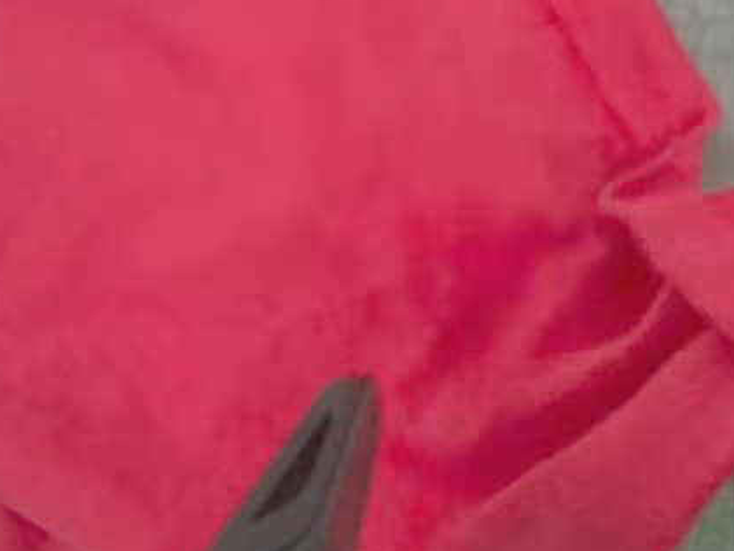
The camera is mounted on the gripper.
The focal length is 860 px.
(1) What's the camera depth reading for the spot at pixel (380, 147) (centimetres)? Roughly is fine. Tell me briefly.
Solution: Looks like 16 centimetres.
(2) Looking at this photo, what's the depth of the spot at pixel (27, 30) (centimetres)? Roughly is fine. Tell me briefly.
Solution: Roughly 19 centimetres from the viewpoint.
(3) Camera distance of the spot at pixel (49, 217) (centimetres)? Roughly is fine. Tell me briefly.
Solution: Roughly 18 centimetres.
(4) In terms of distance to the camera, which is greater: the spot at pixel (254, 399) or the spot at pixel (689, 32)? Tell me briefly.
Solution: The spot at pixel (254, 399) sits farther back.
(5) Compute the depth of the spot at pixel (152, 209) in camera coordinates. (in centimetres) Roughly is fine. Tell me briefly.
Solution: I'd estimate 18 centimetres.
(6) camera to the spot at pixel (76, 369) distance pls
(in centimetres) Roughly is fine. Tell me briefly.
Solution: The spot at pixel (76, 369) sits about 18 centimetres away.
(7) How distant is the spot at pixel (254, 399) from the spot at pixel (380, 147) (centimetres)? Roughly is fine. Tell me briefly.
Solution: Straight line: 5 centimetres.
